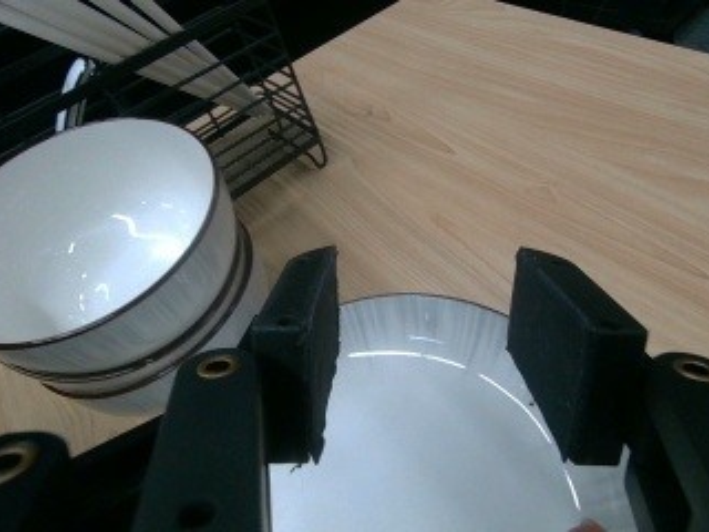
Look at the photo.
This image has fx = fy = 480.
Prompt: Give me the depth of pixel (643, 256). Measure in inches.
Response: About 9.9in

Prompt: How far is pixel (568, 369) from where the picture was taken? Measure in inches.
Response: About 3.0in

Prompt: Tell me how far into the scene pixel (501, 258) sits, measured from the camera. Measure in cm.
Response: About 27.5cm

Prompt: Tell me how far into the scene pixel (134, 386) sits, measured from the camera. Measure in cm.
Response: About 20.1cm

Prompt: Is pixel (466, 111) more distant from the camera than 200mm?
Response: Yes

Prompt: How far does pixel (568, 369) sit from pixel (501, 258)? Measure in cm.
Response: About 20.6cm

